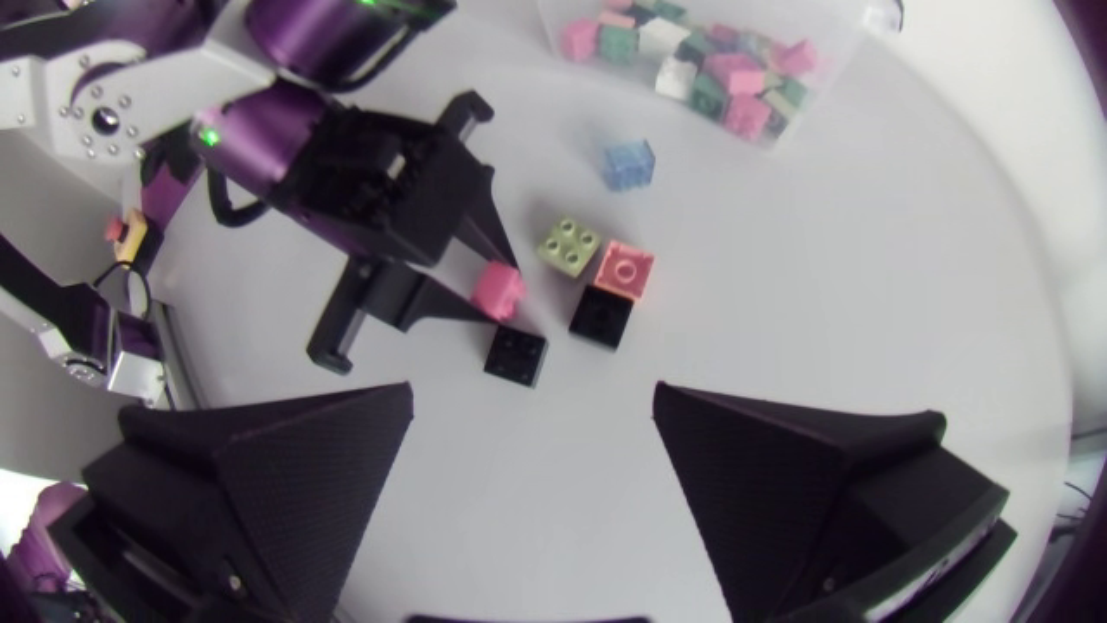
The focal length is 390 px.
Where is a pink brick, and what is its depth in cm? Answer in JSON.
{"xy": [502, 288], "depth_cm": 24.0}
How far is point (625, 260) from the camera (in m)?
0.245
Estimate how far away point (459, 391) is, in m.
0.255
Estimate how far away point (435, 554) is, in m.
0.221
